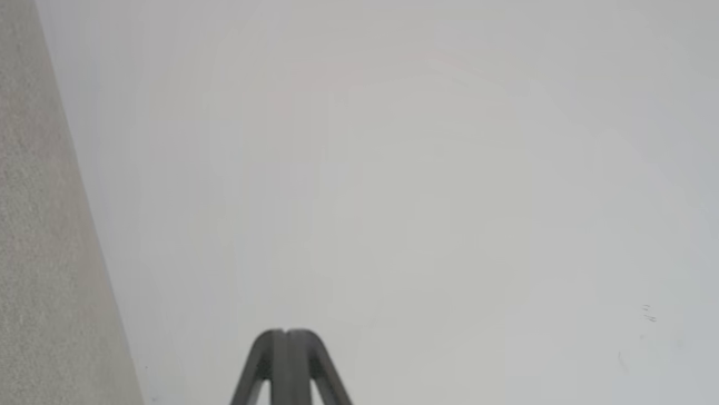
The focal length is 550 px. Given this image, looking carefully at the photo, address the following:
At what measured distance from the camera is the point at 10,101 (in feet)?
0.90

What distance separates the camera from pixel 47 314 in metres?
0.29

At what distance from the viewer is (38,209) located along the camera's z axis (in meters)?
0.29

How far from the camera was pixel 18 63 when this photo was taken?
293mm
